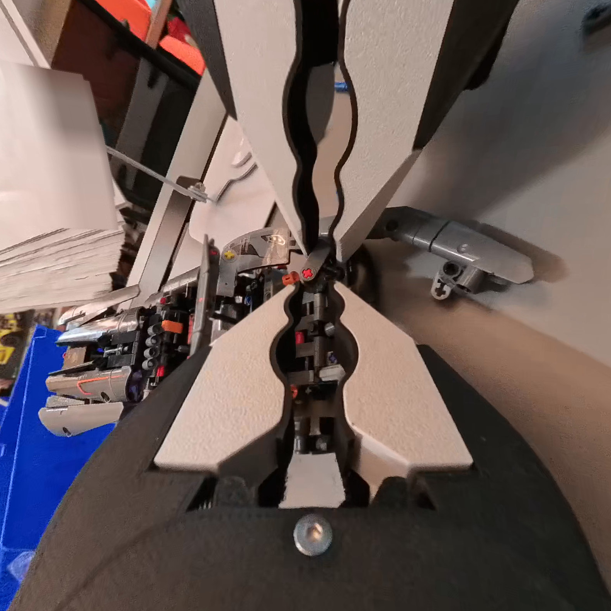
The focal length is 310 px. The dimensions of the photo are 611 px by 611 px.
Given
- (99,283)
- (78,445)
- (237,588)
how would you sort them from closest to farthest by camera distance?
(237,588), (99,283), (78,445)

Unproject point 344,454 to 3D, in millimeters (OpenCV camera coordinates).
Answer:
(10, 37, 74)

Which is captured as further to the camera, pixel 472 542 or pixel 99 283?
pixel 99 283

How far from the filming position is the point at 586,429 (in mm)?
95

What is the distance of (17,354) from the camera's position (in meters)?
1.517

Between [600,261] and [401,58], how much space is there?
0.305ft

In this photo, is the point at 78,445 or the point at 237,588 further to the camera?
the point at 78,445

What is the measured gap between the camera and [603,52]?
119 millimetres

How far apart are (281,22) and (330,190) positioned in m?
0.132

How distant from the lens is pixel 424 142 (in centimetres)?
9.3

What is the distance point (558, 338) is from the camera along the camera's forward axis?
106 millimetres

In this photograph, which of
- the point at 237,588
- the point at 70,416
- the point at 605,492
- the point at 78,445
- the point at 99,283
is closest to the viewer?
the point at 237,588

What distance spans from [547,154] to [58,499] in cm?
38.8

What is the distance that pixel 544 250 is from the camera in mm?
116

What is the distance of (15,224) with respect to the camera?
6.77 inches

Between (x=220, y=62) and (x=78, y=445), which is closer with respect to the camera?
(x=220, y=62)

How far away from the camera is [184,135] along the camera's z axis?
501 mm

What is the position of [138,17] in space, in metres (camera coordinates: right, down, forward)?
(-0.658, -1.140, 1.323)

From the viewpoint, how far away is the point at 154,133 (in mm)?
1120

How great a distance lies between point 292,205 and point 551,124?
11.0cm

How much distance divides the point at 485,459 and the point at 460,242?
0.283 ft

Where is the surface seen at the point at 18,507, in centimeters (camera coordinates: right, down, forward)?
(-21.0, 15.0, 23.1)

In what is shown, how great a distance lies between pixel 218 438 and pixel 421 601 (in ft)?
0.150
